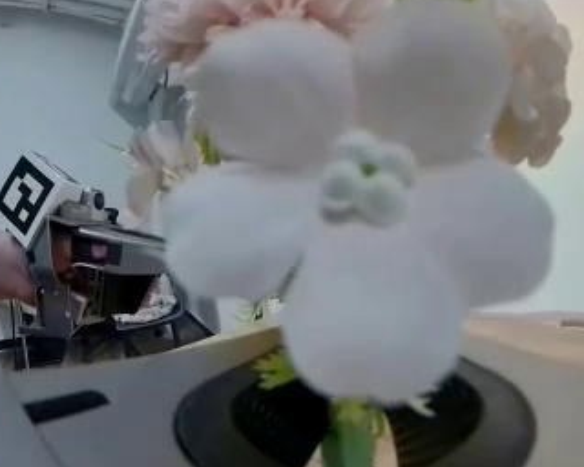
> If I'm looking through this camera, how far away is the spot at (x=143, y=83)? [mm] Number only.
1932
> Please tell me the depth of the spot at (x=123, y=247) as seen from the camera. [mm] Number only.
238
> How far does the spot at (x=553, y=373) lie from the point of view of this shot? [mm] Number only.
296
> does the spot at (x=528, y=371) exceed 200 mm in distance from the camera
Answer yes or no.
Yes
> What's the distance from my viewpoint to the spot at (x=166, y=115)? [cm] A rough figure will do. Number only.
228
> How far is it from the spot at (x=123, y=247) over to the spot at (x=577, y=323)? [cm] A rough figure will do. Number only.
76
